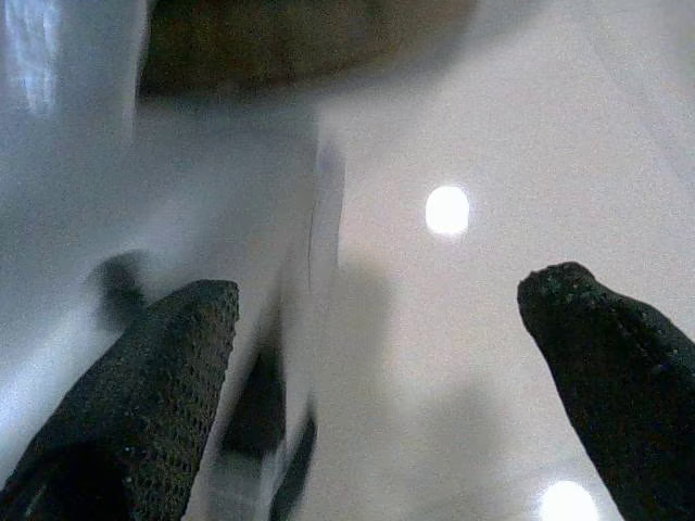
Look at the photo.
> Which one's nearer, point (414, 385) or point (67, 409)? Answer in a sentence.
Point (67, 409) sits closer.
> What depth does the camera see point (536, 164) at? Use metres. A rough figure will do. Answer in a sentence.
The depth is 0.50 meters.
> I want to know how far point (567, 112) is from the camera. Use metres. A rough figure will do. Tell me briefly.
About 0.52 meters from the camera.
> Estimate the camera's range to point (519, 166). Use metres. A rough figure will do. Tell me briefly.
Approximately 0.50 meters.
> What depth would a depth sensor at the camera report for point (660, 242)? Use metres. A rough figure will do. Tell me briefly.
Close to 0.47 meters.
